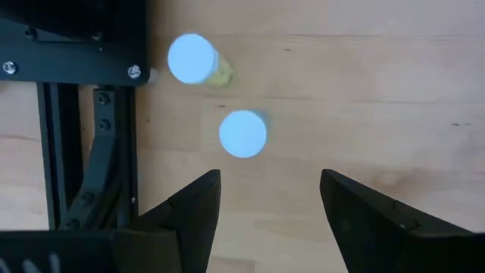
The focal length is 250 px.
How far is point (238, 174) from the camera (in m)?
0.206
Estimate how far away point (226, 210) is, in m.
0.213
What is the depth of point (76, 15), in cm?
15.8
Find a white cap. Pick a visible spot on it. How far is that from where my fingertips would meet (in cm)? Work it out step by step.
Where the fingertips would meet: at (267, 181), depth ≈ 11.0 cm
White cap: at (192, 53), depth ≈ 13.5 cm
Ahead = object depth - fingertip depth = 13.5 - 11.0 = 2.5 cm
Right of the fingertips ≈ -3.9 cm
Down from the fingertips ≈ -6.6 cm
Distance = √(ahead² + right² + down²) = √(2.5² + (-3.9)² + (-6.6)²) = 8.1 cm
